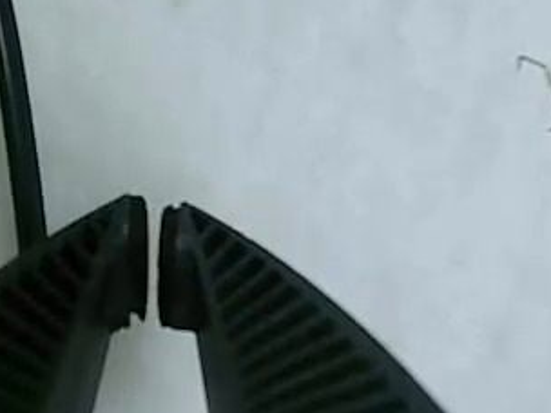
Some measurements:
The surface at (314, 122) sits 14.9cm from the camera.
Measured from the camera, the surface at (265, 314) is 10.9cm away.
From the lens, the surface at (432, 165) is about 15.1cm away.
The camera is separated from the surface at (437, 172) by 15.1cm.
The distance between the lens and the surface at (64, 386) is 9.8cm.
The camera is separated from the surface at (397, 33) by 15.0cm.
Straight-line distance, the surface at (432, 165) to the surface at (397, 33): 2.4cm.
